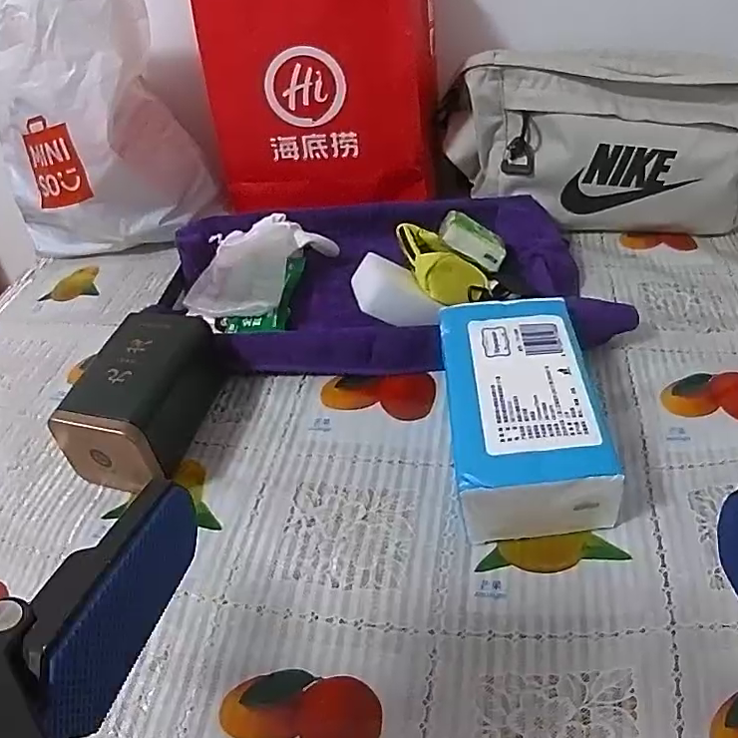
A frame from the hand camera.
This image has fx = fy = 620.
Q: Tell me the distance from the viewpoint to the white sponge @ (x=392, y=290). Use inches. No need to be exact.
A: approx. 17 inches
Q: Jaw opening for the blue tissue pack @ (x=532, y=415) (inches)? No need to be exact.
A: approx. 3 inches
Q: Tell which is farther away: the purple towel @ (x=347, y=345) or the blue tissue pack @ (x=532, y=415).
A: the purple towel
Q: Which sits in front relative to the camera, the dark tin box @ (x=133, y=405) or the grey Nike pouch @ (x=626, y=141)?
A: the dark tin box
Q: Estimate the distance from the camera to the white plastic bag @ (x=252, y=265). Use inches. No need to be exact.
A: approx. 21 inches
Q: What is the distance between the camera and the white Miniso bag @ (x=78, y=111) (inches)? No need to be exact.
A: approx. 20 inches
